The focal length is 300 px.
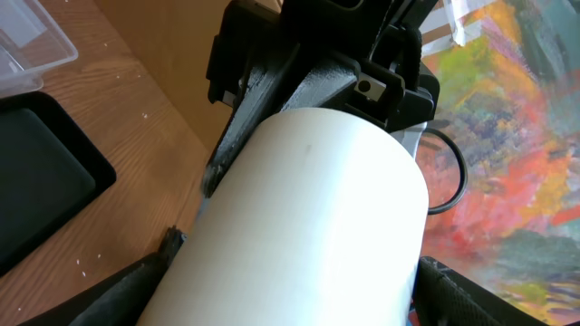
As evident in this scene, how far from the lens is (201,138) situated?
994 mm

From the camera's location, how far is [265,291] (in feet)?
0.20

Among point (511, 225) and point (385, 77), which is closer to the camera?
point (385, 77)

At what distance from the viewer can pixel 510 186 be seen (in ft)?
4.24

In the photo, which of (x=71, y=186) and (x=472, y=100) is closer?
(x=71, y=186)

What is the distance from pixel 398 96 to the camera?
0.491 ft

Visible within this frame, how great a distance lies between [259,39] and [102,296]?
110mm

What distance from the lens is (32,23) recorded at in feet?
1.57

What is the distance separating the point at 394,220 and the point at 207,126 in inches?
37.73

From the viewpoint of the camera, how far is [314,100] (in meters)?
0.12

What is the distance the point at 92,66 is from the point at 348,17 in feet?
2.40

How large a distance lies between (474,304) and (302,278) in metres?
0.04

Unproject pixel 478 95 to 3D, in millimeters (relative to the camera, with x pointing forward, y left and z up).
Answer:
(1123, -719, 262)

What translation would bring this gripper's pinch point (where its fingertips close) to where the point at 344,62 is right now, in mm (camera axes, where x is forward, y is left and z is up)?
(40, -26, 80)

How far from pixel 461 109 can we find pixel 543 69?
0.30 m

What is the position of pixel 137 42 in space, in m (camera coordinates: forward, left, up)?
(0.842, 0.443, 0.351)

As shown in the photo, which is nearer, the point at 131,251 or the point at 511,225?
the point at 131,251

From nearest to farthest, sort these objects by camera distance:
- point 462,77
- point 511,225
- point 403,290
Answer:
point 403,290
point 462,77
point 511,225

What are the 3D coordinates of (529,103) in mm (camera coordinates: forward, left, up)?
(1133, -929, 234)

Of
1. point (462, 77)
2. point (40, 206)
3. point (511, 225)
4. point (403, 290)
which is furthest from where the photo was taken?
point (511, 225)

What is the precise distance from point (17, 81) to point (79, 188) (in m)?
0.18

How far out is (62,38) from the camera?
1.597 ft

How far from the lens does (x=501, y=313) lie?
6.0 cm

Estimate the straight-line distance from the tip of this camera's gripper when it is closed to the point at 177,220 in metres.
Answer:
0.67

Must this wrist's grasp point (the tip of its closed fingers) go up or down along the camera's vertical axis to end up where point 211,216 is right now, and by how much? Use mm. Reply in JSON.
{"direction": "up", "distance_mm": 19}

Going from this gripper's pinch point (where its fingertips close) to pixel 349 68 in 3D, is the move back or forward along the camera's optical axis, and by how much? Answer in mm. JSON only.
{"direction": "forward", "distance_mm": 39}

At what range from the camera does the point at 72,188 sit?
19.16 inches
